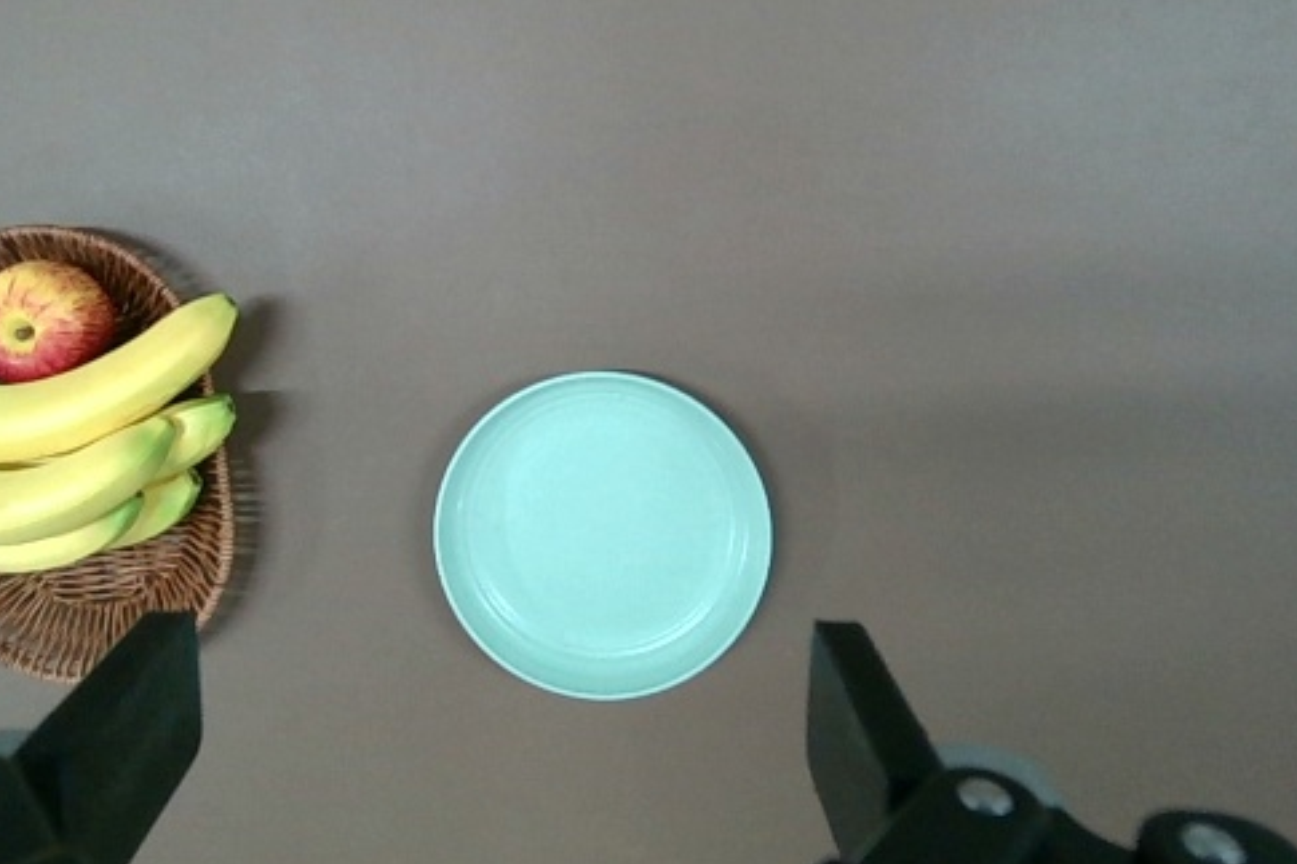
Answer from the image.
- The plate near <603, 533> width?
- I'd estimate 7.9 in.
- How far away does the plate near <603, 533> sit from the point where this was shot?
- 24.7 in.
